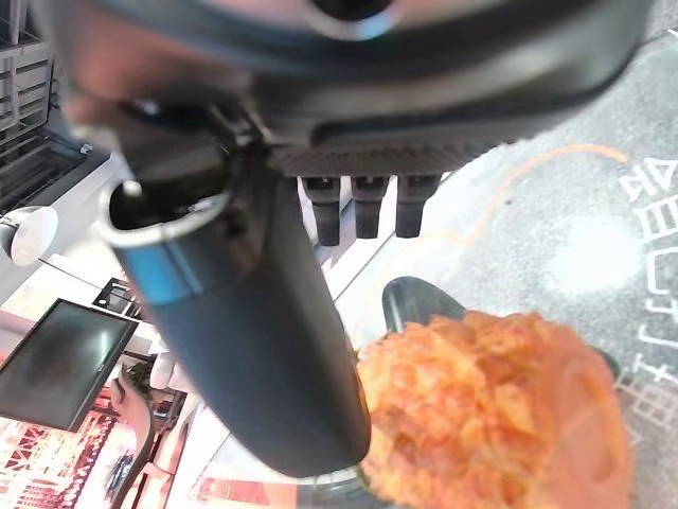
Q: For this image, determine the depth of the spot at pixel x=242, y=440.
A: roughly 7.1 centimetres
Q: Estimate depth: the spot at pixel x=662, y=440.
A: roughly 8.2 centimetres
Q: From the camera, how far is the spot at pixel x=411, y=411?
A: roughly 10.5 centimetres
